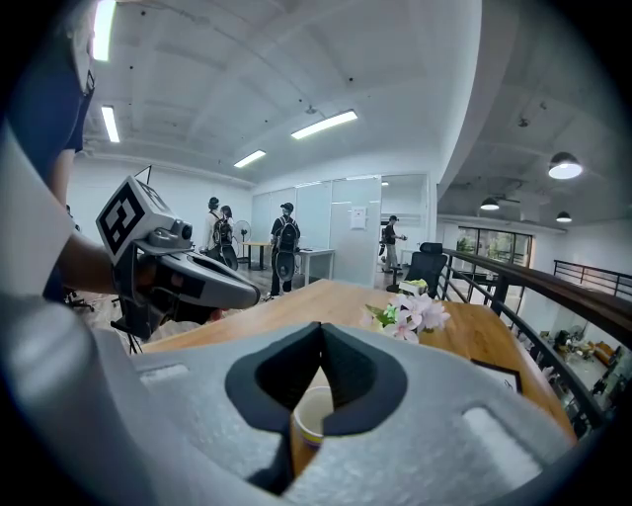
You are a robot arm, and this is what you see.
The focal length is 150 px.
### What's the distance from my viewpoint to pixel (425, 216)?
About 259 centimetres.

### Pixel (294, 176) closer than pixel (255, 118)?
No.

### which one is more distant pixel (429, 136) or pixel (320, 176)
Pixel (320, 176).

